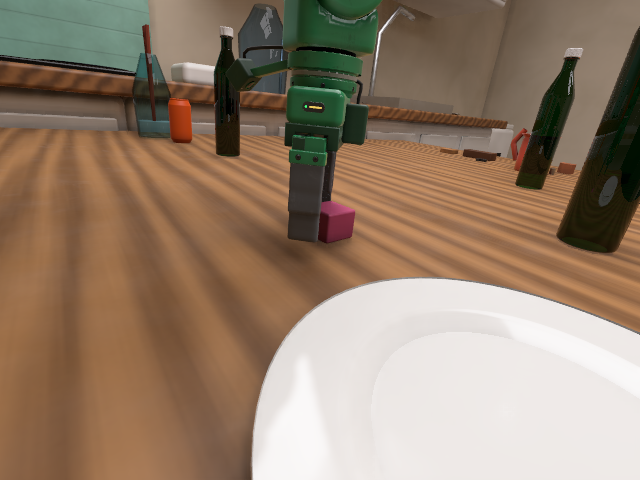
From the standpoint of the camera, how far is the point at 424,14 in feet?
8.881

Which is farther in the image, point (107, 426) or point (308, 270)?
point (308, 270)

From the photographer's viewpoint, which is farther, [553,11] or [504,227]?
[553,11]

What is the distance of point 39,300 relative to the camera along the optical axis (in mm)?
216

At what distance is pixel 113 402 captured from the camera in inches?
5.96

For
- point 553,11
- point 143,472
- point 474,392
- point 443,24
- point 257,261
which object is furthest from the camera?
point 553,11

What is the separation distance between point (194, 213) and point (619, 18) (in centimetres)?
397.9

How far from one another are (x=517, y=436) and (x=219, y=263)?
0.237 meters

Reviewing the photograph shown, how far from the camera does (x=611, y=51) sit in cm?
279.5

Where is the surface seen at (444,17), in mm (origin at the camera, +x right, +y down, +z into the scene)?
(1093, -1954, 2854)

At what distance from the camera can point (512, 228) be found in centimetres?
46.9

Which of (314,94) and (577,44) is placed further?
(577,44)

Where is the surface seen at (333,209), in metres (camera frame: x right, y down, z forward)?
(0.015, -0.033, 0.355)

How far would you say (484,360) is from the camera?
7.66 inches

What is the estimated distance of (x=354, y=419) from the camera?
14.2 centimetres

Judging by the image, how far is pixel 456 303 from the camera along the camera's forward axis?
9.15 inches

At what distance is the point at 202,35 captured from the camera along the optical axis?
1812 millimetres

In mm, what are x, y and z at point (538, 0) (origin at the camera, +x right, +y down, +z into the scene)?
(2115, -2318, 3145)

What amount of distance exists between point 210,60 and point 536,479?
2.205 m

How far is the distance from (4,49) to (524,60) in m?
4.061

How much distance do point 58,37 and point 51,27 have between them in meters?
0.039

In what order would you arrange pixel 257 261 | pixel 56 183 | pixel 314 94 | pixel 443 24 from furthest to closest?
pixel 443 24 > pixel 56 183 > pixel 257 261 > pixel 314 94

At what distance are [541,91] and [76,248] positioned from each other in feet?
13.456
